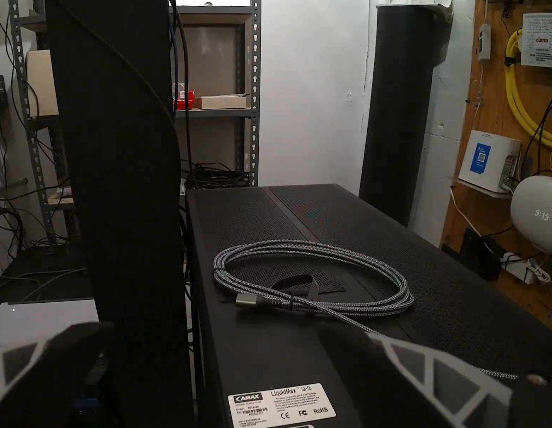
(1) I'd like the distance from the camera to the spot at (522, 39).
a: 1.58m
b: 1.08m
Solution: b
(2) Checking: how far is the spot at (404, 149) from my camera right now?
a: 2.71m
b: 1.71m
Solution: b
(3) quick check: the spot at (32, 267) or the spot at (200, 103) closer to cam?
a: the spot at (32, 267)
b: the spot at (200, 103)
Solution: a
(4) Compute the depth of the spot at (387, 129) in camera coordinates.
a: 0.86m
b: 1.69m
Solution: b
